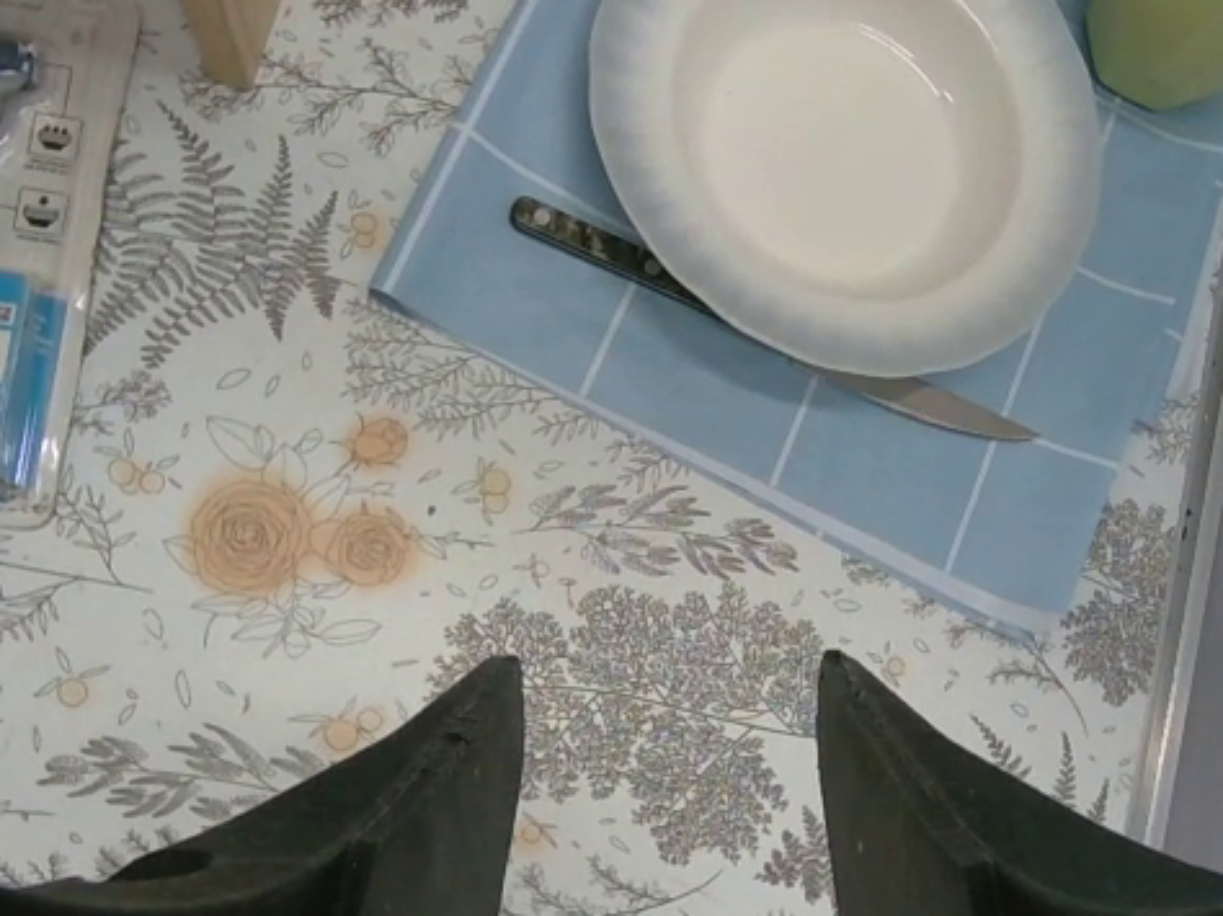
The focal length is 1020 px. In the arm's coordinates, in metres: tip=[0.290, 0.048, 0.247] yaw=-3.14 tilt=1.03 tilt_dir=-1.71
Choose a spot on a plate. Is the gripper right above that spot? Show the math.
Plate: pixel (847, 112)
Spot straight below the gripper: (534, 684)
Error right in the picture ≈ 0.122 m
Error up in the picture ≈ 0.234 m
Picture right, in the arm's axes = (cos(yaw), sin(yaw)) = (cos(-3.14), sin(-3.14)) = (-1.000, -0.002)
Picture up, in the arm's axes = (-sin(yaw), cos(yaw)) = (0.002, -1.000)
Move = error right × picture right + error up × picture up = 0.122 × (-1.000, -0.002) + 0.234 × (0.002, -1.000) = (-0.122, -0.234) m
Target = tip + move = (0.290, 0.048) + (-0.122, -0.234) = (0.168, -0.186) m
Length of the move = √((-0.122)² + (-0.234)²) = 0.264 m
Lined up (within 0.02 m)? 0.264 ≥ 0.02, so no
